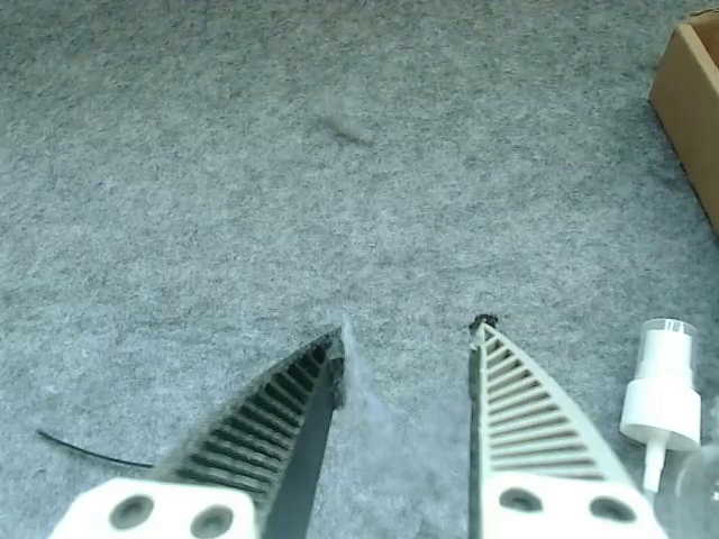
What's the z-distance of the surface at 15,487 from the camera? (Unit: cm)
20.2 cm

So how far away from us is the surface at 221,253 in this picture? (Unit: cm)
23.7 cm

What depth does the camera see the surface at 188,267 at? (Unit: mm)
236 mm

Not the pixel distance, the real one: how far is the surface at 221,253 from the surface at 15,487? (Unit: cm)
12.5 cm

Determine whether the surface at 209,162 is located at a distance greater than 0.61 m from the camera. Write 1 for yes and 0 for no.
0

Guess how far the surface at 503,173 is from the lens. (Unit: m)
0.234 m

